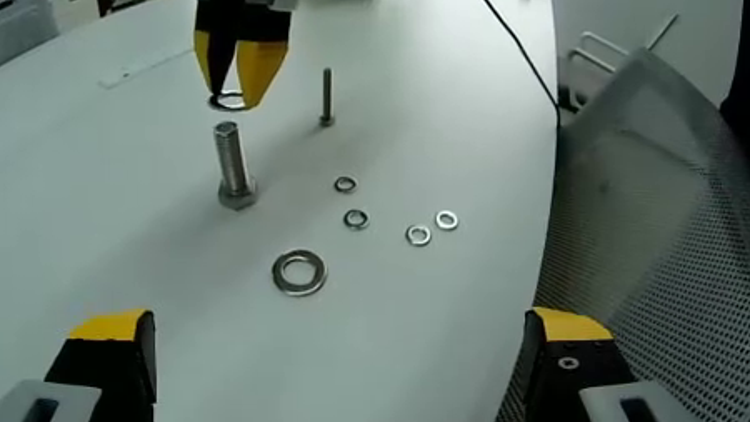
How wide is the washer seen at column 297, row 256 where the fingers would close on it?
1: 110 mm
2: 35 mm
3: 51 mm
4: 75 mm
2
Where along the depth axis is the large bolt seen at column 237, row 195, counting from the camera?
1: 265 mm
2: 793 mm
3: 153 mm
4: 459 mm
1
